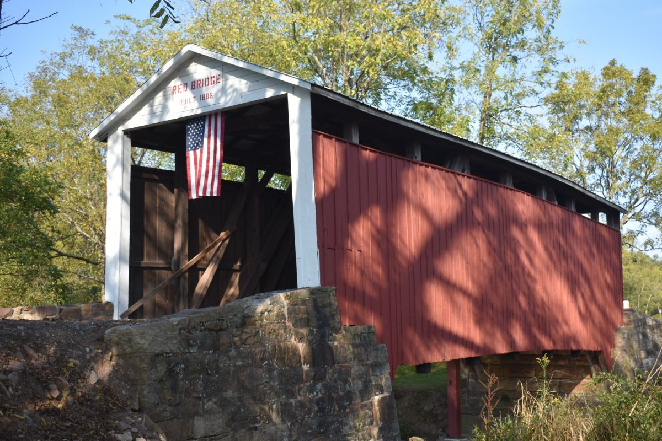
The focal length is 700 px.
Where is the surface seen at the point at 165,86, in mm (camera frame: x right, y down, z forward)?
(-2163, -1759, 9211)

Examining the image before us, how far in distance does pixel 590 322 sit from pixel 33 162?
66.4 ft

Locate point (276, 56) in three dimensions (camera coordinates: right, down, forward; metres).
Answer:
(-1.80, -5.37, 23.03)

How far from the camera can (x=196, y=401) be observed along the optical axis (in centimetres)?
578

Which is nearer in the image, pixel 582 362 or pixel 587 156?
pixel 582 362

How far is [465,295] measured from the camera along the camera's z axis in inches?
415

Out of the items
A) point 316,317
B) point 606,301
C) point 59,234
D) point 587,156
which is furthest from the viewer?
point 587,156

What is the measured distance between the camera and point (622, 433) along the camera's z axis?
571cm

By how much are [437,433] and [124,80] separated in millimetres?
17370

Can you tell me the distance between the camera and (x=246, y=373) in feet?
20.6

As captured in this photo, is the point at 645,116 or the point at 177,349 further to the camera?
the point at 645,116

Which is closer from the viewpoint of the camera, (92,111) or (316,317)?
(316,317)

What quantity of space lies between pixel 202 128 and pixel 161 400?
4323 millimetres

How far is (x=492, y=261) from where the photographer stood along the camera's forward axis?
11.4m

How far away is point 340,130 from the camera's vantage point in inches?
421

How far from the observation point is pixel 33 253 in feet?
52.7

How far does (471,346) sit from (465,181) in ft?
8.27

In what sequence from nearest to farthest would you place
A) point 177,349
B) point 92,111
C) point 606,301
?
point 177,349, point 606,301, point 92,111

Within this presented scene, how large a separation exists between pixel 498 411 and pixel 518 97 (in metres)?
12.6

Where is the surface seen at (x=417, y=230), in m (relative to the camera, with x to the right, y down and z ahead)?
(1.19, 0.14, 9.66)

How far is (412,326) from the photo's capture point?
9.24 meters

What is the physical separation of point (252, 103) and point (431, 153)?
428cm

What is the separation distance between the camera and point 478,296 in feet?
35.6
